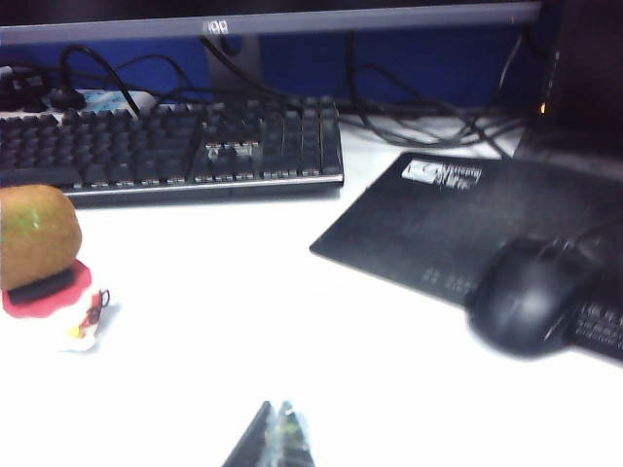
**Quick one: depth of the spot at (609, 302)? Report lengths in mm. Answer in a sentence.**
The spot at (609, 302) lies at roughly 304mm from the camera.

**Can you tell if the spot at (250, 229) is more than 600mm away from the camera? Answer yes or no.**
no

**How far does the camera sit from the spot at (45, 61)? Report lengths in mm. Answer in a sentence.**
Measured from the camera, the spot at (45, 61) is 587mm away.

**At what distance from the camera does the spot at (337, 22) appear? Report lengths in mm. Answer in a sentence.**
From where the picture was taken, the spot at (337, 22) is about 427mm away.

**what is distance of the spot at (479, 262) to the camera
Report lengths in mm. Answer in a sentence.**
Measured from the camera, the spot at (479, 262) is 345mm away.

